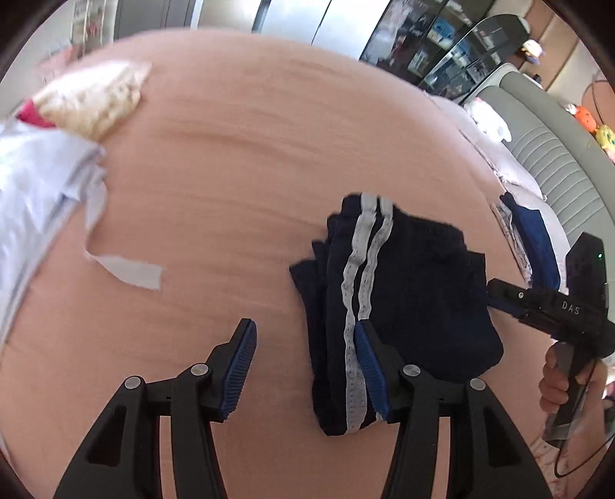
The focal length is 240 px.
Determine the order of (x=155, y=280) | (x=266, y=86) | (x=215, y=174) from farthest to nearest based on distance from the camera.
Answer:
(x=266, y=86)
(x=215, y=174)
(x=155, y=280)

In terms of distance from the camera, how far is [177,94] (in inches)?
9.65

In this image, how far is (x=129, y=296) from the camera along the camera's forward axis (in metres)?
0.121

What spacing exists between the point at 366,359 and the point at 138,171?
0.759 ft

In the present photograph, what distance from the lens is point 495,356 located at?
16.4 centimetres

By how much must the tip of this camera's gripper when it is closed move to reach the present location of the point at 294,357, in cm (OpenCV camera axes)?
(-0.7, 2.6, 0.9)

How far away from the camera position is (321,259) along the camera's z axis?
16.3cm

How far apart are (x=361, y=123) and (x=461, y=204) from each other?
21.7 centimetres

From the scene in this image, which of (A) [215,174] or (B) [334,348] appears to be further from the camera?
(A) [215,174]

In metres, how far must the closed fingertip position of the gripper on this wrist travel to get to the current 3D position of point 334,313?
0.018

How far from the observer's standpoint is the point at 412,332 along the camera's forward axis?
0.524ft

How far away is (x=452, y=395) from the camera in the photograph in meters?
0.063

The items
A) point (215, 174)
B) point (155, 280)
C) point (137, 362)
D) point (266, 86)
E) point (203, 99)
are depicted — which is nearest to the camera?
point (137, 362)

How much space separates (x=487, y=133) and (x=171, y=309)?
4.334ft

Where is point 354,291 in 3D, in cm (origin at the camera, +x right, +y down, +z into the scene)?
(3.0, 2.0, 14.5)

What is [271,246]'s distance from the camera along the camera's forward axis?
0.173m

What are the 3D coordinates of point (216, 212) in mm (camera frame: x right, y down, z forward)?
(-70, -37, 172)

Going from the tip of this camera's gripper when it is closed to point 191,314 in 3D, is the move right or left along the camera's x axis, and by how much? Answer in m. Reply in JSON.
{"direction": "left", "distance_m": 0.071}

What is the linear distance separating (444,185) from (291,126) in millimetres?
263

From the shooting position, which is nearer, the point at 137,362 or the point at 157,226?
the point at 137,362

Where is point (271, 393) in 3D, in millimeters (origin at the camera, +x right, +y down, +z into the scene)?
(-21, 80, 124)

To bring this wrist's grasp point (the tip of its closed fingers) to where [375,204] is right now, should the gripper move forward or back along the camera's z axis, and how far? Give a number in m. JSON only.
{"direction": "forward", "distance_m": 0.036}

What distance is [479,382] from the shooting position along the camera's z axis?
0.199 ft

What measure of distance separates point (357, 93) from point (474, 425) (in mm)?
591

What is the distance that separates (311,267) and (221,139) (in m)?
0.171

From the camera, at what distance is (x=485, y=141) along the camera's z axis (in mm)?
668

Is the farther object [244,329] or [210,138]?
[210,138]
